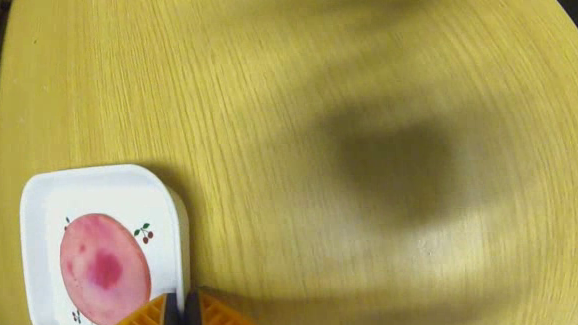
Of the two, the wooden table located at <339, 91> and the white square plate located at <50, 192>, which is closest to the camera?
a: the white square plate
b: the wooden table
b

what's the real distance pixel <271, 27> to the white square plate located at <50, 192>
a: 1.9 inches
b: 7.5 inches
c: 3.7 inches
b

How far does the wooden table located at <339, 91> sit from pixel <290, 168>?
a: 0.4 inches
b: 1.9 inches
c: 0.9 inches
b

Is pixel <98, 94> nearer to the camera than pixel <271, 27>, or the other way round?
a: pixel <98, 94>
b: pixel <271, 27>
b

